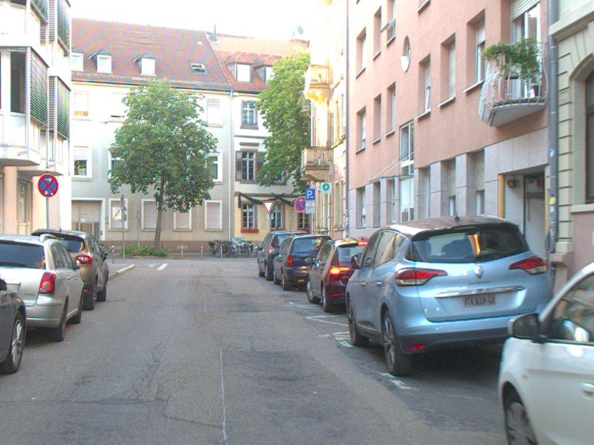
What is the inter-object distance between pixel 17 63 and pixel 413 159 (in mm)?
11887

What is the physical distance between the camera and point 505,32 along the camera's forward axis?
59.0 ft

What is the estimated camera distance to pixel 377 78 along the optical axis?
99.9ft

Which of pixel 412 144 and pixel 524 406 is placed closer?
pixel 524 406

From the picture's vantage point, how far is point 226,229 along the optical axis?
2694 inches

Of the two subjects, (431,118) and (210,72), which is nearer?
(431,118)

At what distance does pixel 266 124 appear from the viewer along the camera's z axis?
6573 centimetres

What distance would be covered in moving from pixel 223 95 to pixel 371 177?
38683 millimetres

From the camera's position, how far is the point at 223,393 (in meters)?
8.37

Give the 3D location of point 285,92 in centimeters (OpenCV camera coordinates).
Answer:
(-79, -859, 6217)

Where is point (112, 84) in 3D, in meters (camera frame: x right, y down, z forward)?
(-13.35, -9.59, 63.84)

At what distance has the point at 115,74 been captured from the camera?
6516 centimetres

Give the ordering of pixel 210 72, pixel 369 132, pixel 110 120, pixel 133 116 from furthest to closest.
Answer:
pixel 210 72 > pixel 110 120 > pixel 133 116 > pixel 369 132

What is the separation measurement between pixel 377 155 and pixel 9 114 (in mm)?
12452

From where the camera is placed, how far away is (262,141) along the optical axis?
6997 centimetres

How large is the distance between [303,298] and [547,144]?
316 inches

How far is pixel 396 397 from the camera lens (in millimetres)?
8447

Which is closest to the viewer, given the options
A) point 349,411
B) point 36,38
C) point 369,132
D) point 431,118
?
point 349,411

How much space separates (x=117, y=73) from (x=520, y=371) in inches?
2458

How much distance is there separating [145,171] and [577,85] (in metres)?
44.5

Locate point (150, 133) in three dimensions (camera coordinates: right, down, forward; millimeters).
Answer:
(-9616, -5583, 58312)

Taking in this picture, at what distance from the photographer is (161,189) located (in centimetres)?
5973
